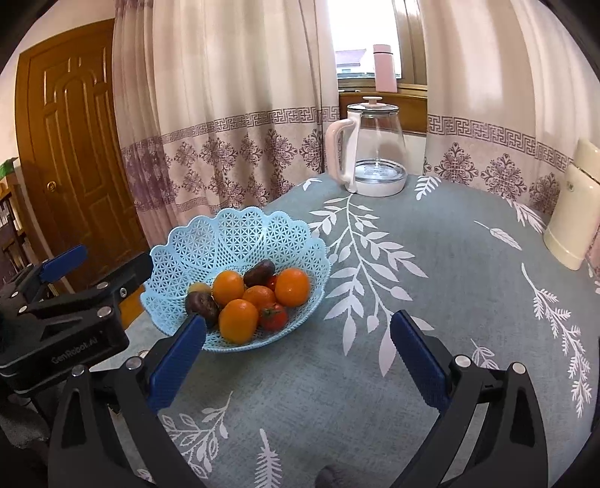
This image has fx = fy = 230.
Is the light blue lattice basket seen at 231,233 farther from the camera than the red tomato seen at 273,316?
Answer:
Yes
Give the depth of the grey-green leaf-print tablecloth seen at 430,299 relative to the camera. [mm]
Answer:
About 236 mm
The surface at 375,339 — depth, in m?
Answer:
About 0.210 m
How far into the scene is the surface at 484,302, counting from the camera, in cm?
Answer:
About 21.3 cm
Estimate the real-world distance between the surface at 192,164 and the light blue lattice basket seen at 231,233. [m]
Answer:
About 0.980 m
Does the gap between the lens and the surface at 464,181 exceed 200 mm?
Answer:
Yes
